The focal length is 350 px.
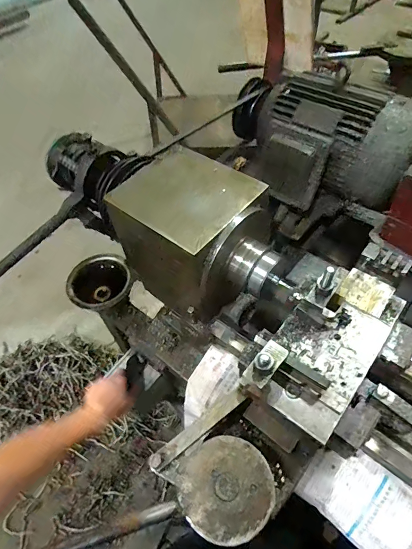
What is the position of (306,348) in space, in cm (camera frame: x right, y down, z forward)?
(12.4, 9.1, 43.3)

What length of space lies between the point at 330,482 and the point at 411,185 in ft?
1.47

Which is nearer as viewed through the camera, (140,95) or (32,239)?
(32,239)

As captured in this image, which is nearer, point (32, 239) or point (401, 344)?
point (401, 344)

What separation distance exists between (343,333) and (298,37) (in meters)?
0.73

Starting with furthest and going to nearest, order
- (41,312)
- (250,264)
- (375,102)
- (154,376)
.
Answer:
(41,312) → (154,376) → (375,102) → (250,264)

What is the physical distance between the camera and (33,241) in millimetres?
559

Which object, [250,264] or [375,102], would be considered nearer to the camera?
[250,264]

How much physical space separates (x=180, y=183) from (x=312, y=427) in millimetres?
345

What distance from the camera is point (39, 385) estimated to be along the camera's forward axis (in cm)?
125.4

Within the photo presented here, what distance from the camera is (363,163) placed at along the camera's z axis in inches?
23.28

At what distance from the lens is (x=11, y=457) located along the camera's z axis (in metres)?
0.40

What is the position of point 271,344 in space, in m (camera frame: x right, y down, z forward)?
(0.074, 0.079, 0.395)

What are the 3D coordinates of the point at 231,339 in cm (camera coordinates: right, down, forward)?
(4.0, 10.0, 53.9)

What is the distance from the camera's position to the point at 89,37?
5.443 ft

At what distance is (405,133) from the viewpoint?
0.55 metres

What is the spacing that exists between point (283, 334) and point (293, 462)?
0.15 m

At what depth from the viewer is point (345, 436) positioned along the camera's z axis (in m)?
0.42

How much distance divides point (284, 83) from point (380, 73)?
793 millimetres

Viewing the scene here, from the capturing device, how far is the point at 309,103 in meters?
0.64

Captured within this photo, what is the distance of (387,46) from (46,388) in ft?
5.14

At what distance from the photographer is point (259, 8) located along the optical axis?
798mm

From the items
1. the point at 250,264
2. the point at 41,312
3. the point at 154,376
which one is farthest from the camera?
the point at 41,312
